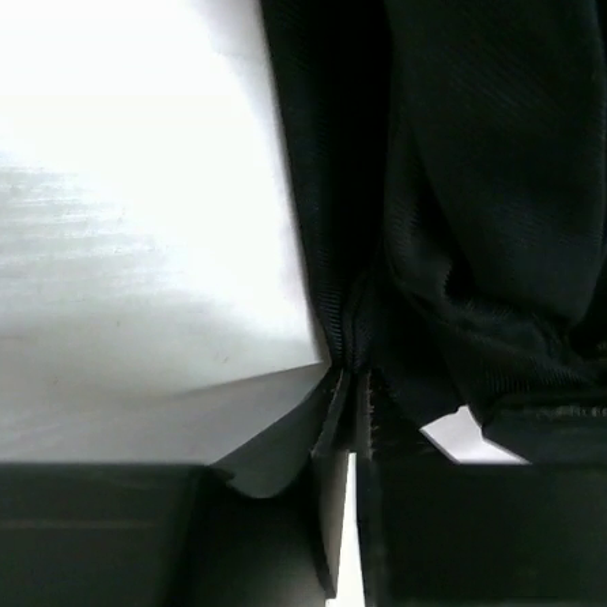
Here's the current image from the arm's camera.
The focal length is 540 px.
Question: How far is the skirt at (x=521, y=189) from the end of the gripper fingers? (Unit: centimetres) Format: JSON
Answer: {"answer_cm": 6.8}

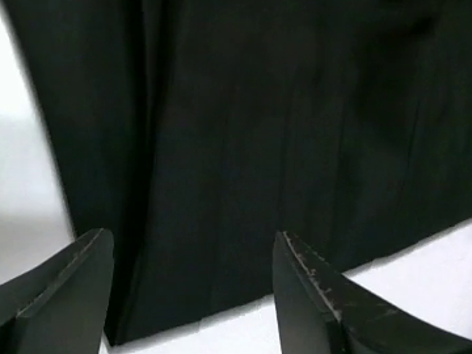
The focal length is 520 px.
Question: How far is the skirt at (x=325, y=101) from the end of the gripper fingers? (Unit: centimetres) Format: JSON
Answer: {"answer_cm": 18.3}

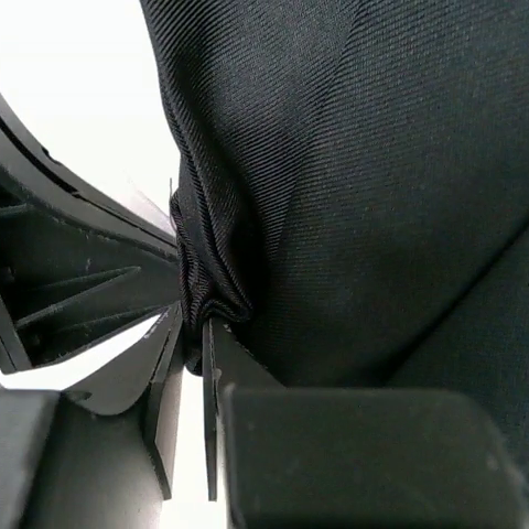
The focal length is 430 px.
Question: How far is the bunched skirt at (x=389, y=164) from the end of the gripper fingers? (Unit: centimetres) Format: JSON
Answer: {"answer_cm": 7.8}

